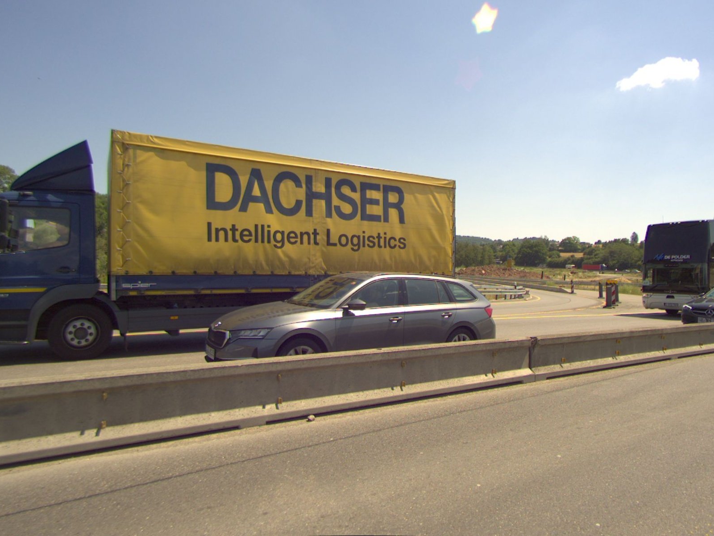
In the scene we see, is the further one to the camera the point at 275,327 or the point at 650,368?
the point at 650,368

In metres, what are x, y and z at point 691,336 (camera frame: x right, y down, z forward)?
(6.87, 1.35, 8.88)

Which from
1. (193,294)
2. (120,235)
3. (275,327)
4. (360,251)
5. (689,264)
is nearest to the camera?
(275,327)

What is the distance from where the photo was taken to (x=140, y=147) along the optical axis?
711cm

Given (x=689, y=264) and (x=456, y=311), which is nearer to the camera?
(x=456, y=311)

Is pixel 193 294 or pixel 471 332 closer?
pixel 471 332

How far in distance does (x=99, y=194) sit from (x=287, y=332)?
4.19 m

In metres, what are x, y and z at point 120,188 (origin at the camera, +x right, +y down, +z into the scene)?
(-4.04, -1.30, 7.61)

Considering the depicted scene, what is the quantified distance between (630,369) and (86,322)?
28.4 feet

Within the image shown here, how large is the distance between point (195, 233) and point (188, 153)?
1342 millimetres

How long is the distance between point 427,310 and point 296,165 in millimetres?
4115

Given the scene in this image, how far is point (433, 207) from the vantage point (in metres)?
10.5

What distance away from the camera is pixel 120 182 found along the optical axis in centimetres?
759

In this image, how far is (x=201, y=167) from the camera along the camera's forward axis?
780 centimetres

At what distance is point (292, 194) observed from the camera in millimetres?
8680

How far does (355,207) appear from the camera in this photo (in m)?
9.42

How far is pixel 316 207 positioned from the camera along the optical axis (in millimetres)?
8913

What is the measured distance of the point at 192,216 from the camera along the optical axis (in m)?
7.71

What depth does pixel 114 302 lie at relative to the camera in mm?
7764

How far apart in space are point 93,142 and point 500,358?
6958 millimetres

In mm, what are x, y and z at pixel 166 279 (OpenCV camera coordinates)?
(-3244, 189, 7554)

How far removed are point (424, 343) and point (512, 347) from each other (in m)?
1.54

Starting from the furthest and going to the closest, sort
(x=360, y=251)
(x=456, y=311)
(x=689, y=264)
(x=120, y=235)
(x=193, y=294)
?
(x=689, y=264)
(x=360, y=251)
(x=193, y=294)
(x=120, y=235)
(x=456, y=311)
